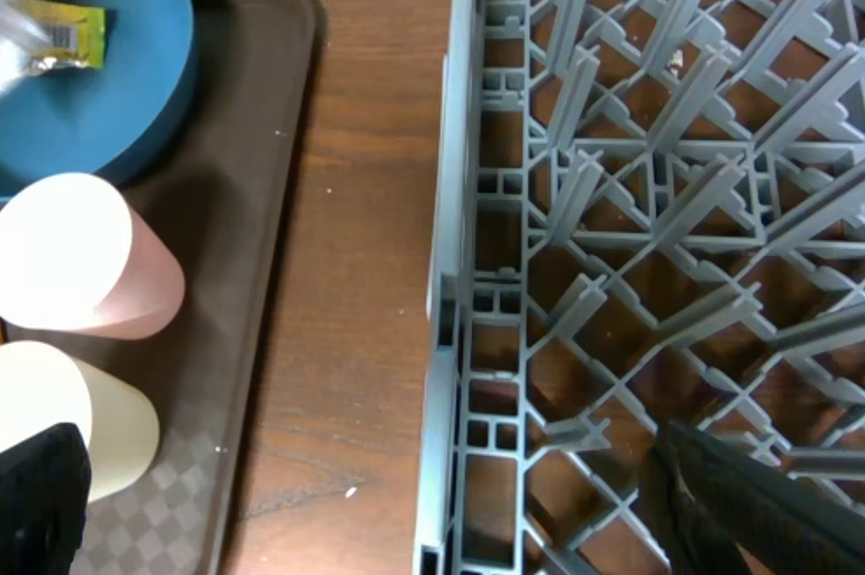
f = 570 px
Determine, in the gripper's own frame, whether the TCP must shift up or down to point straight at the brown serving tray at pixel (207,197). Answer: In the gripper's frame, the vertical direction toward the brown serving tray at pixel (207,197) is down.
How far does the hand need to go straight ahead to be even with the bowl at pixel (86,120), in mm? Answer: In the gripper's forward direction, the gap from the tips to the bowl at pixel (86,120) measures 319 mm.
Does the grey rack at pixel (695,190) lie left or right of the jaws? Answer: To grasp the grey rack at pixel (695,190), the jaws have to slide right.
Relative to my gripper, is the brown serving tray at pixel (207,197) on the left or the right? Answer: Relative to the end effector, the brown serving tray at pixel (207,197) falls on the left.
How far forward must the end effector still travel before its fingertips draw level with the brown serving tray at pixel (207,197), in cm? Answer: Along the tool axis, the brown serving tray at pixel (207,197) sits beyond the tool tip by 26.8 cm.
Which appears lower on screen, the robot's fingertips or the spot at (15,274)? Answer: In the frame, the robot's fingertips appear lower than the spot at (15,274).
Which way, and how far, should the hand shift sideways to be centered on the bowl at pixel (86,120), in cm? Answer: The sideways correction needed to align the end effector with the bowl at pixel (86,120) is 18.6 cm left.
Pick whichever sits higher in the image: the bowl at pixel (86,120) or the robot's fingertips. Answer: In the image, the bowl at pixel (86,120) appears higher than the robot's fingertips.
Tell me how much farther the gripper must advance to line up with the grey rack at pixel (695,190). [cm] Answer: The gripper's remaining advance to be level with the grey rack at pixel (695,190) is 16.4 cm.
